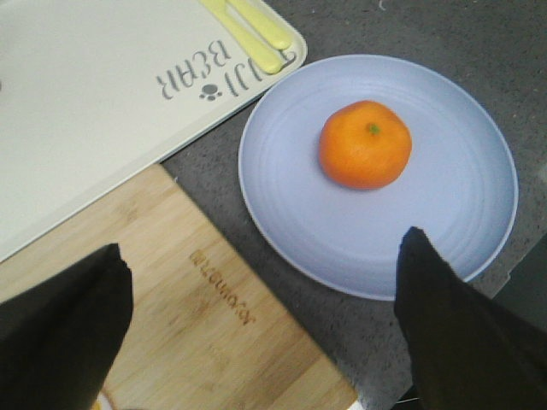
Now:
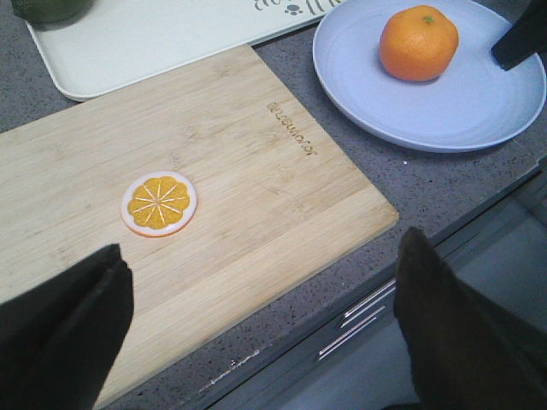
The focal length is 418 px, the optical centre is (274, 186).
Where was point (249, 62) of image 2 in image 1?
[162, 193]
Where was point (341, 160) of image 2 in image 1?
[284, 324]
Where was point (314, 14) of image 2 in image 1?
[236, 96]
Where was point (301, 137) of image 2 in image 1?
[234, 298]
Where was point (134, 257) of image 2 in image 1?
out of view
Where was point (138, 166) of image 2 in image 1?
hidden
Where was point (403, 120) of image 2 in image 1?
[352, 242]
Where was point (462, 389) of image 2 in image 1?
on the gripper
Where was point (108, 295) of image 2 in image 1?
on the gripper
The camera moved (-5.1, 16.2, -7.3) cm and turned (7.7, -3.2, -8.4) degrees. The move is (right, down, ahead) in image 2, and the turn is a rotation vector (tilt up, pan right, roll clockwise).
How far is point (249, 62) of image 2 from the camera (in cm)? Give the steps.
Match in image 1: (162, 193)
Lens distortion: small
Corrected for the turn = (162, 193) rotated by (-7.7, 3.2, 8.4) degrees = (182, 234)
Shift in y = 234 - 62 = 172 px
Pixels from centre = 234 - 186 = 48 px
Depth = (focal length × move down - pixels from centre × move ahead) / shift = (418 × 16.2 - 48 × (-7.3)) / 172 = (6771.6 - (-350.4)) / 172 = 7122 / 172 = 41.4 cm
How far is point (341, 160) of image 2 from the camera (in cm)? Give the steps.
Match in image 1: (284, 324)
Lens distortion: small
Corrected for the turn = (284, 324) rotated by (-7.7, 3.2, 8.4) degrees = (283, 391)
Shift in y = 391 - 160 = 231 px
Pixels from centre = 391 - 186 = 205 px
Depth = (focal length × move down - pixels from centre × move ahead) / shift = (418 × 16.2 - 205 × (-7.3)) / 231 = (6771.6 - (-1496.5)) / 231 = 8268.1 / 231 = 35.8 cm
